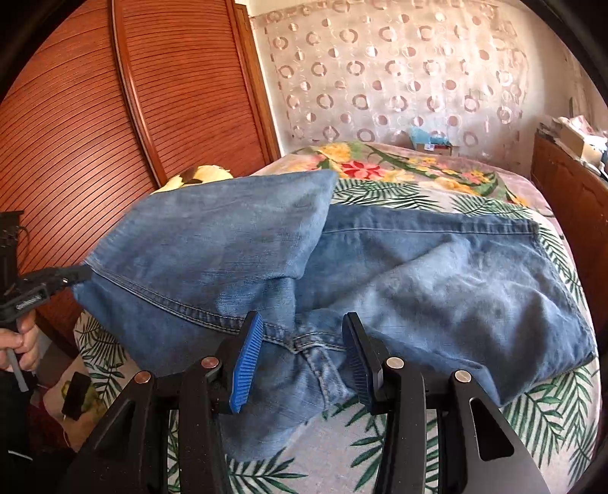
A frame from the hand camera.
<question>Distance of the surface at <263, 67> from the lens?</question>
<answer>1668 mm</answer>
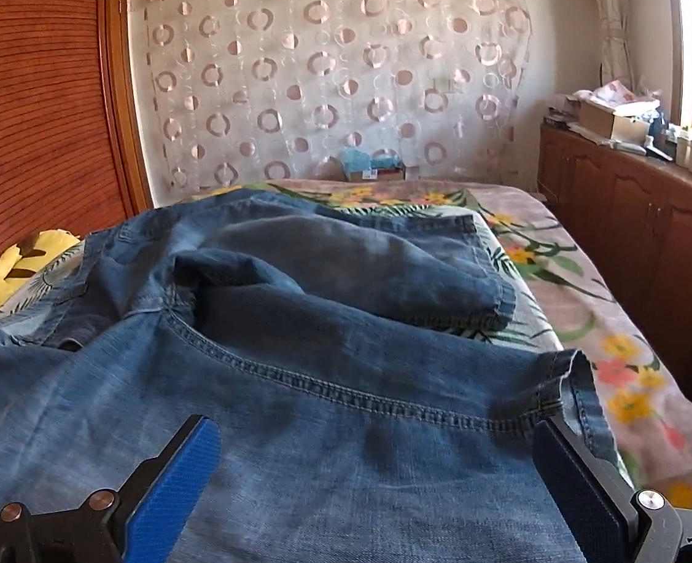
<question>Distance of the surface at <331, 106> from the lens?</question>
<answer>1961 mm</answer>
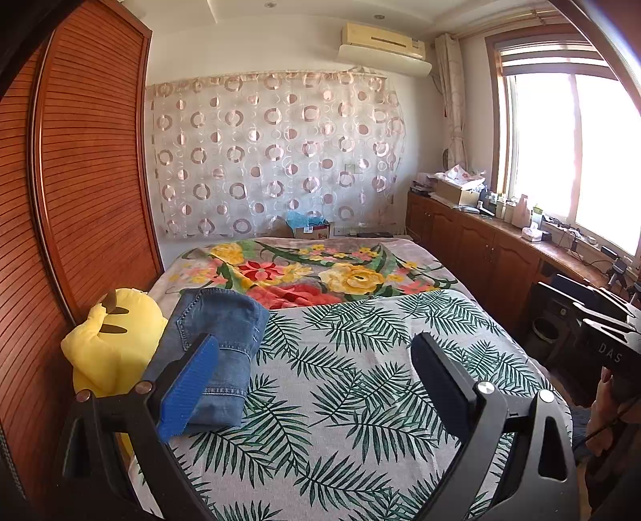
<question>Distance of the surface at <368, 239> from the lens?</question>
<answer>1641 mm</answer>
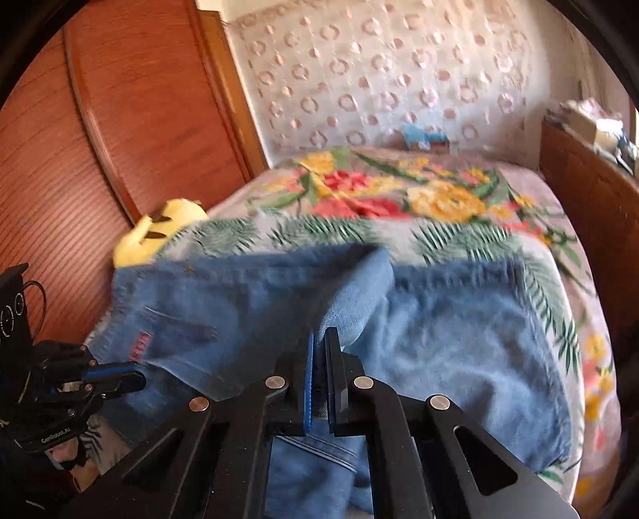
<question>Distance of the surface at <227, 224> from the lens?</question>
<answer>438 mm</answer>
